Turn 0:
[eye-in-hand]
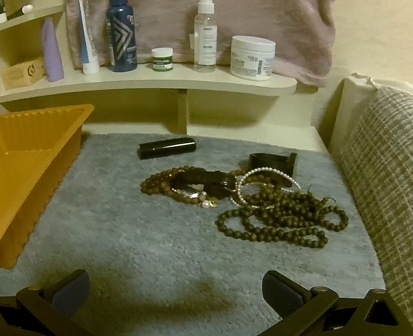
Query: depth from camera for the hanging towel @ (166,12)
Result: about 35.7cm
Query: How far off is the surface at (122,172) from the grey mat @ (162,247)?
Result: about 13.1cm
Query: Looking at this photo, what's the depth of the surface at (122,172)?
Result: about 33.1cm
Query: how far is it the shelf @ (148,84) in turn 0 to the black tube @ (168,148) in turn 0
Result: about 9.4cm
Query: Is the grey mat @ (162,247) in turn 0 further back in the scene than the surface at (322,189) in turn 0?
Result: nope
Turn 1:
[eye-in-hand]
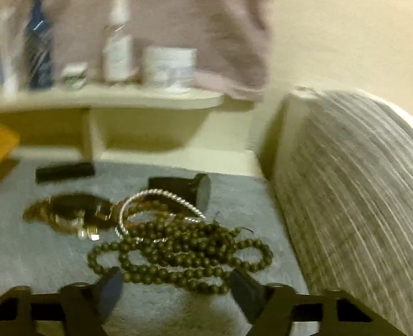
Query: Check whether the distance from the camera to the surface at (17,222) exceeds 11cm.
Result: yep
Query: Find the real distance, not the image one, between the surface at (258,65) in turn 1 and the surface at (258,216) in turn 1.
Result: about 21.4cm
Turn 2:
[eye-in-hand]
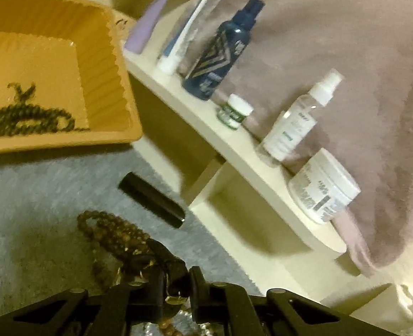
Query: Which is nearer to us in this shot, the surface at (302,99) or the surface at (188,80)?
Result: the surface at (302,99)
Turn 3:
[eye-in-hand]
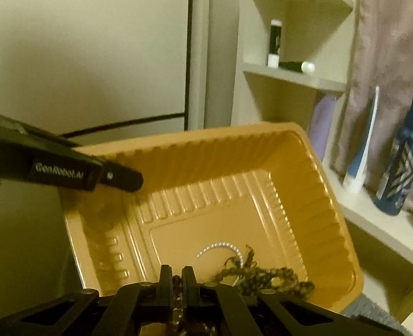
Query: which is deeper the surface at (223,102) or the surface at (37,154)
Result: the surface at (223,102)
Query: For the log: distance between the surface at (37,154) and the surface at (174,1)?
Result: about 45.7cm
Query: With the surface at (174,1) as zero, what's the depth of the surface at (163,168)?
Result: about -19.7cm
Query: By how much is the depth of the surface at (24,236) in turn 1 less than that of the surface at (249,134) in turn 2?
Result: 13.2cm
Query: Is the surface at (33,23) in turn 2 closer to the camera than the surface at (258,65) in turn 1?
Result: yep
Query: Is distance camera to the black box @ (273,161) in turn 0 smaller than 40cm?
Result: yep
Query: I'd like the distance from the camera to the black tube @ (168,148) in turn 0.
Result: about 35.9cm
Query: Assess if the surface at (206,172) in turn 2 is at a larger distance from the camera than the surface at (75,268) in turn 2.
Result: yep
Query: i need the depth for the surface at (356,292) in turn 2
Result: about 32.6cm
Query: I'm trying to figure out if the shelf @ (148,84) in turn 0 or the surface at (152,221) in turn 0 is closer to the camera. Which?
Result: the surface at (152,221) in turn 0
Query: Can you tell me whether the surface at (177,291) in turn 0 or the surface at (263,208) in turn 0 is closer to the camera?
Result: the surface at (177,291) in turn 0
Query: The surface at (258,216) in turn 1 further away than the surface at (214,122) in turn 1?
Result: nope
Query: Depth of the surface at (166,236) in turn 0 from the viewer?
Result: about 25.6cm
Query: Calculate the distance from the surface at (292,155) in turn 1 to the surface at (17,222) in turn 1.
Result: about 31.5cm
